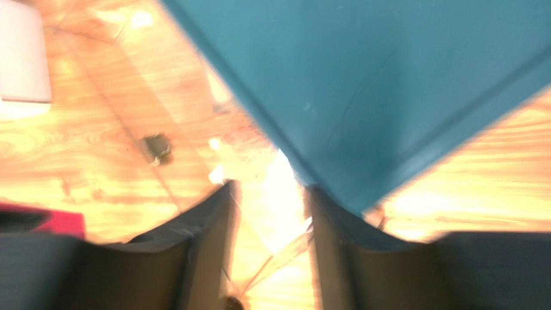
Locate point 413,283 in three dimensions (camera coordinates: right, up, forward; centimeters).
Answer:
(1.9, -1.8, 3.8)

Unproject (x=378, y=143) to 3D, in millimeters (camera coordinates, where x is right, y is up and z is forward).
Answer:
(69, 7, 180)

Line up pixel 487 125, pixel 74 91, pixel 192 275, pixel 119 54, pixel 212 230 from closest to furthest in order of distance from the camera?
pixel 192 275 → pixel 212 230 → pixel 487 125 → pixel 119 54 → pixel 74 91

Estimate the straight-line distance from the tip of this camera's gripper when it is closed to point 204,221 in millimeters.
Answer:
64

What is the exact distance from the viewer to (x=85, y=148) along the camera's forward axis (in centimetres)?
50.6

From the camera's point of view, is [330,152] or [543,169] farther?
[543,169]

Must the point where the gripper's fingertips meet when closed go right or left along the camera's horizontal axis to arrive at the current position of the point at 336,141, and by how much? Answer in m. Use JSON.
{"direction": "right", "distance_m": 0.045}

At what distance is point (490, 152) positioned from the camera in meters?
0.290

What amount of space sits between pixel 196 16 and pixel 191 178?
0.859ft

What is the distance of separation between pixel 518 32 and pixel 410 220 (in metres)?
0.227

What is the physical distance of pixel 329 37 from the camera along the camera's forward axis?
0.185 m

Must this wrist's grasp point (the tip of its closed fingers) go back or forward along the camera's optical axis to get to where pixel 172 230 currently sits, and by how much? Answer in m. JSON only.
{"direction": "back", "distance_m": 0.067}

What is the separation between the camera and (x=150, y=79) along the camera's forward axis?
0.438 meters

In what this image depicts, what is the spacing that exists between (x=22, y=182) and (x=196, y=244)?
72.6 cm

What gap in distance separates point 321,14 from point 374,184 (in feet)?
0.391

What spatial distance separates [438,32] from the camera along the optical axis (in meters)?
0.162

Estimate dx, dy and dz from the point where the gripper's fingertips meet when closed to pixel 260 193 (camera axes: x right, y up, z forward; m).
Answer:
(-0.016, -0.039, 0.239)

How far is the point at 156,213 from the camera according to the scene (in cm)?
45.9

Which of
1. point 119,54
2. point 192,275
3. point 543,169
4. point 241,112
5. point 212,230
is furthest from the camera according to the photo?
point 119,54

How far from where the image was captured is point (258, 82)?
20.6 cm

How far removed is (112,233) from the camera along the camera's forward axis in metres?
0.500

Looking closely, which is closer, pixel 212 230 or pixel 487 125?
pixel 212 230

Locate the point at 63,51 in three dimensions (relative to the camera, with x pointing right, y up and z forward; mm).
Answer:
(-382, 187, 503)

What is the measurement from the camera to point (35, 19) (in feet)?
1.682

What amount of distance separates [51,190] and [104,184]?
0.154 meters

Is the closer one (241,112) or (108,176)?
(241,112)
